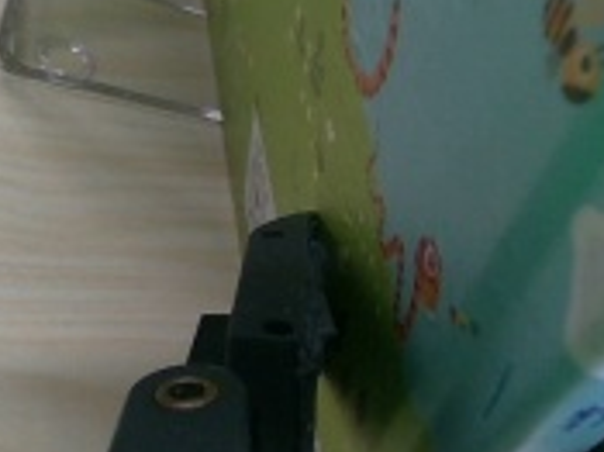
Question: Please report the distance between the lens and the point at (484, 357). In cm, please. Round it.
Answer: It's roughly 6 centimeters from the lens.

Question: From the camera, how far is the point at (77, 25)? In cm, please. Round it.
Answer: I'd say 21 centimeters.

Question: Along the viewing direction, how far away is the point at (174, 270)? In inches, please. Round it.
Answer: Estimated at 7 inches.

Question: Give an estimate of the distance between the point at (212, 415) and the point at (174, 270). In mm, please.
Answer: 110 millimeters or so.

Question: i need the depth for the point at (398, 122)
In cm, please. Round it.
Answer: It's roughly 8 centimeters from the lens.

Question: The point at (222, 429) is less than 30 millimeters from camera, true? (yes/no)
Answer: no

